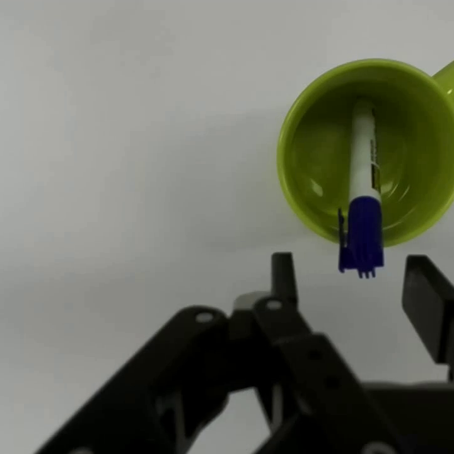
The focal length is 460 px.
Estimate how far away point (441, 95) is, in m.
0.206
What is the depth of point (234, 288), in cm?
32.2
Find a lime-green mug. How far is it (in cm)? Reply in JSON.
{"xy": [415, 98], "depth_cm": 23.2}
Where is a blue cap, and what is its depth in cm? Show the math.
Location: (359, 241)
Edge pixels: (339, 237), (382, 236)
Span in the image = √((382 − 339)² + (237 − 236)²) = 43 px
Actual span ≈ 2.0 cm
Depth = focal length × actual span ÷ span in the image = 460 × 2.0 ÷ 43 = 21.4 cm
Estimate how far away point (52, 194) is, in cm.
31.8
